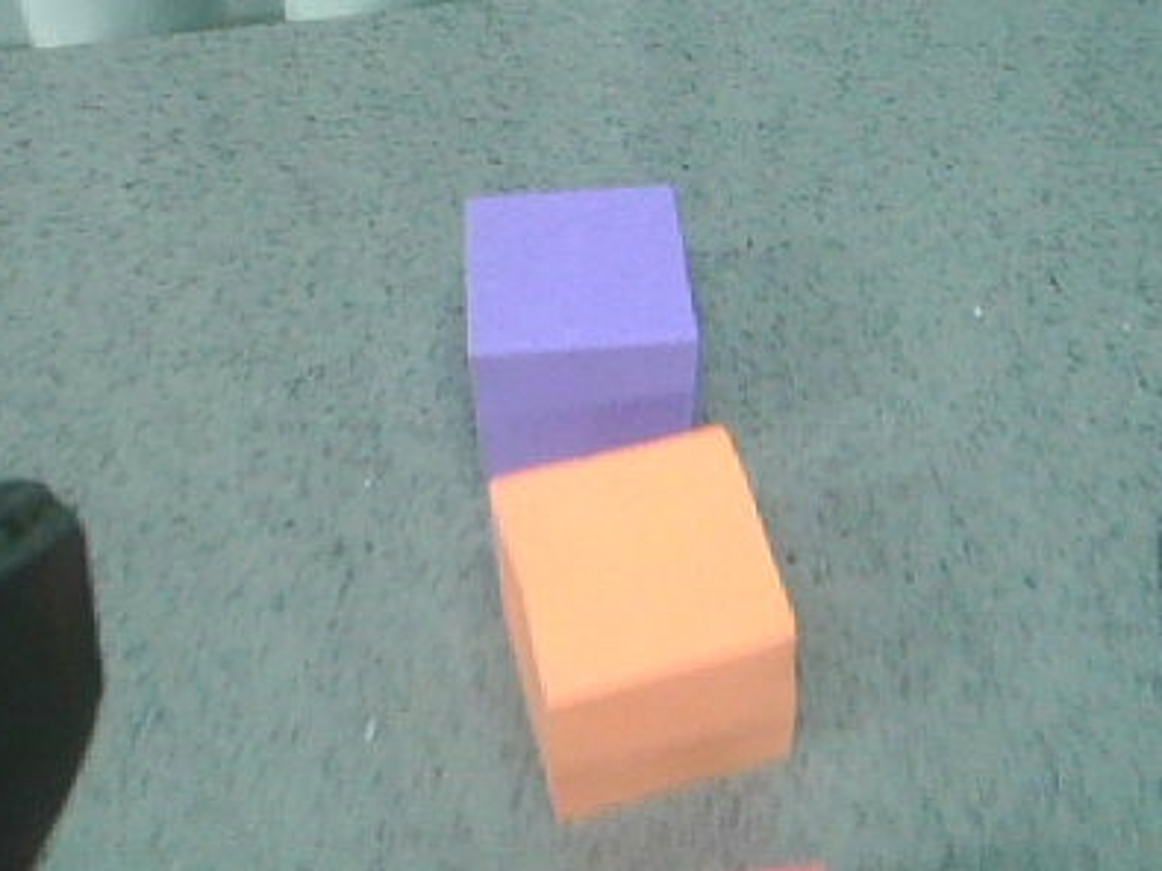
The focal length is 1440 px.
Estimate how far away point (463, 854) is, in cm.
33.9
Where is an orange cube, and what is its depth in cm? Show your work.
Position in the image: (651, 622)
Edges: (608, 452), (690, 780)
Size in pixels = sqrt((690 - 608)**2 + (780 - 452)**2) = 338 px
Physical size ~ 7.9 cm
Distance from the camera = focal length * physical size / size in pixels = 1440 * 7.9 / 338 = 33.7 cm
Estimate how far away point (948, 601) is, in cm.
38.5
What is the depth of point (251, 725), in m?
0.362
